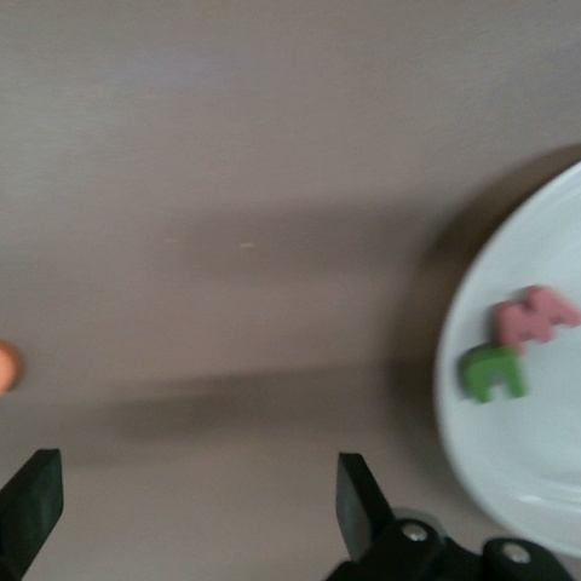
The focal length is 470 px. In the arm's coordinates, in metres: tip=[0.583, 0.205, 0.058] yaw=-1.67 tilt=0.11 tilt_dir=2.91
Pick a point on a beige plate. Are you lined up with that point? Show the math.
Beige plate: at (559, 448)
Where the gripper would land: (212, 387)
Gap right in the picture ≈ 0.170 m
Gap up in the picture ≈ -0.031 m
Picture right, in the arm's axes = (cos(yaw), sin(yaw)) = (cos(-1.67), sin(-1.67)) = (-0.099, -0.995)
Picture up, in the arm's axes = (-sin(yaw), cos(yaw)) = (0.995, -0.099)
Move = gap right × picture right + gap up × picture up = 0.170 × (-0.099, -0.995) + (-0.031) × (0.995, -0.099) = (-0.048, -0.166) m
Target = tip + move = (0.583, 0.205) + (-0.048, -0.166) = (0.535, 0.039) m
Length of the move = √((-0.048)² + (-0.166)²) = 0.173 m
Lined up (within 0.02 m)? 0.173 ≥ 0.02, so no
